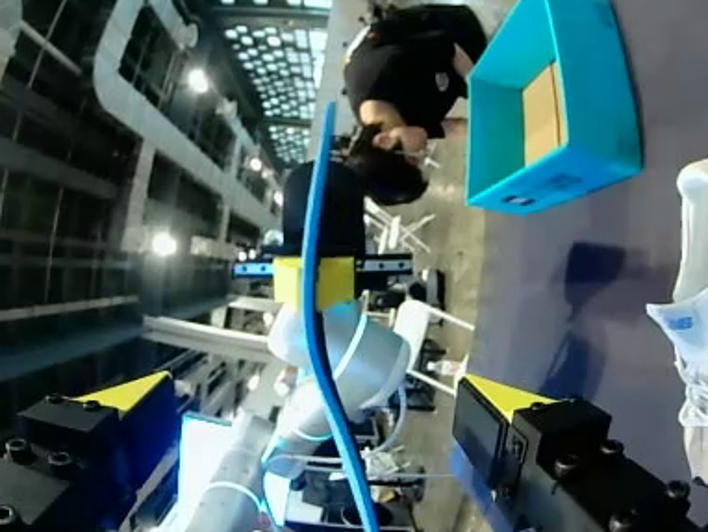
From the lens, pixel (102, 303) is about 17.5 ft away.
In camera coordinates, pixel (608, 93) has a depth of 1.3 ft.
Comparing how far pixel (12, 128) and pixel (618, 423) are from the camera, the farther is pixel (12, 128).
The distance between the lens and pixel (531, 334) is 2.3 ft.
When pixel (91, 80) and pixel (13, 49) are compared by distance to the camera, the closer is pixel (13, 49).
